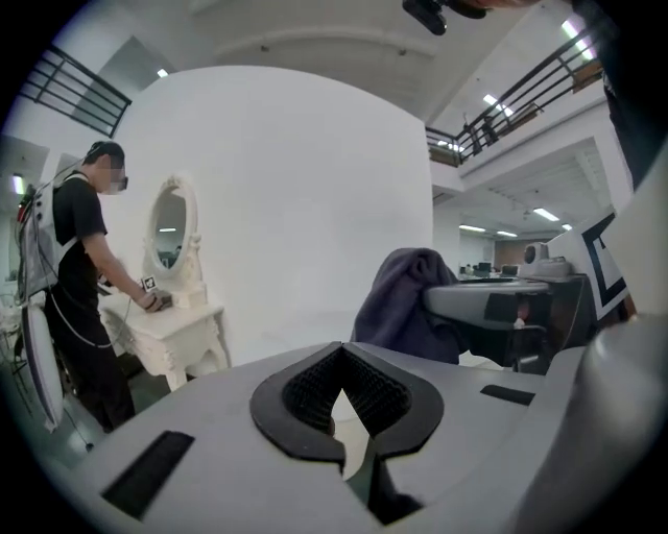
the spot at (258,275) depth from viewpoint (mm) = 825
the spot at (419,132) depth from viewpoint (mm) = 822
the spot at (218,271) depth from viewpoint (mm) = 812
